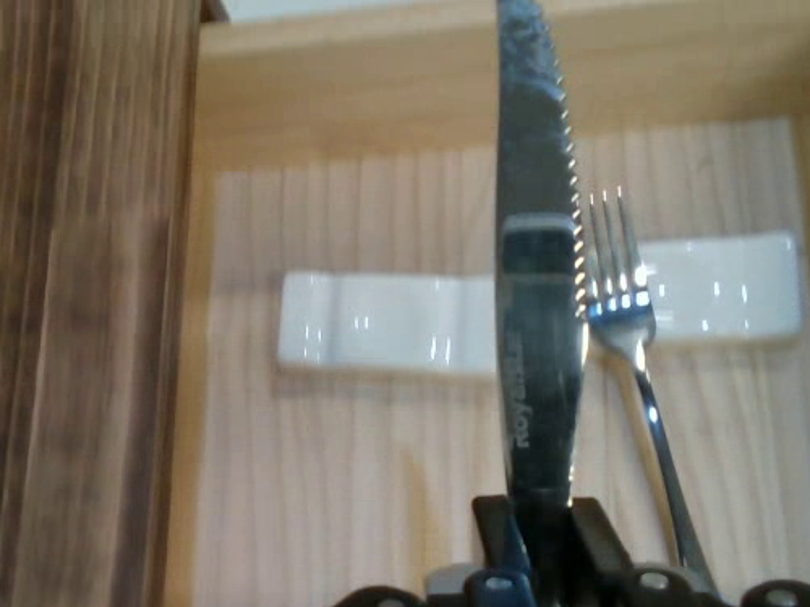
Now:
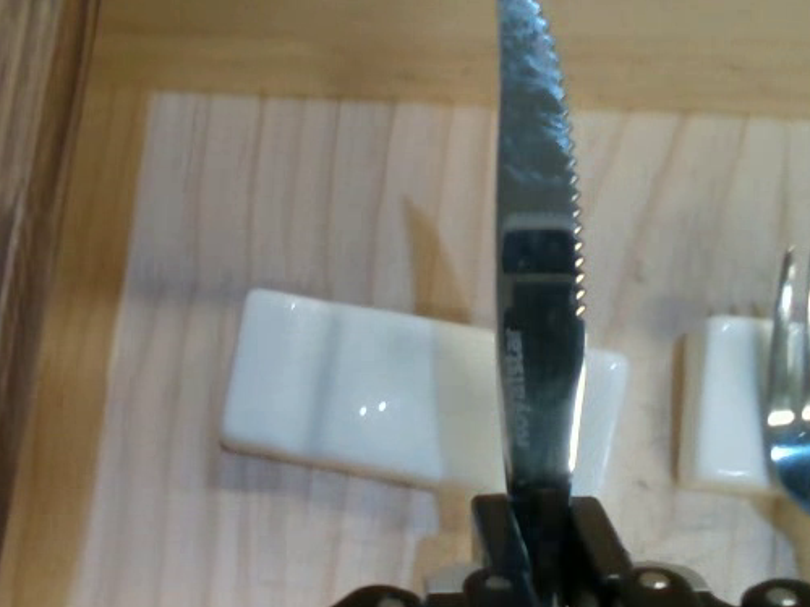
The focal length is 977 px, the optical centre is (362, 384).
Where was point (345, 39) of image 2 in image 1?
[325, 126]
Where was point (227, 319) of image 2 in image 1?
[274, 299]
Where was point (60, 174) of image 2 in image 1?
[185, 204]
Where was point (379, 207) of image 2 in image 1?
[358, 222]
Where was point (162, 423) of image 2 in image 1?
[242, 364]
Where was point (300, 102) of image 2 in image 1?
[304, 168]
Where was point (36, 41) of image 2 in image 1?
[168, 141]
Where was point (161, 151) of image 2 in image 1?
[224, 208]
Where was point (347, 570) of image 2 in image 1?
[362, 432]
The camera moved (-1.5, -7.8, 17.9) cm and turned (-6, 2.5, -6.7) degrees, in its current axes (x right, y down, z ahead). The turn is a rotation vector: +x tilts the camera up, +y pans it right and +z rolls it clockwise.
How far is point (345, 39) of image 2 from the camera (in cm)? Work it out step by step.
In image 1: (325, 126)
Lens distortion: small
With the camera's turn undone = (325, 126) rotated by (6, -2.5, 6.7) degrees = (318, 7)
Disparity in y = 7 − 39 = -32 px
Pixels from centre = 7 − 384 = -377 px
Depth = (focal length × move down − pixels from centre × move ahead) / disparity = (977 × (-7.8) − (-377) × 17.9) / (-32) = (-7620.6 − (-6748.3)) / (-32) = -872.3 / (-32) = 27.3 cm
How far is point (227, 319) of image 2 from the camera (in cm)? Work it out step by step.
In image 1: (274, 299)
Lens distortion: small
With the camera's turn undone = (274, 299) rotated by (6, -2.5, 6.7) degrees = (246, 182)
Disparity in y = 182 − 319 = -137 px
Pixels from centre = 182 − 384 = -202 px
Depth = (focal length × move down − pixels from centre × move ahead) / disparity = (977 × (-7.8) − (-202) × 17.9) / (-137) = (-7620.6 − (-3615.8)) / (-137) = -4004.8 / (-137) = 29.2 cm
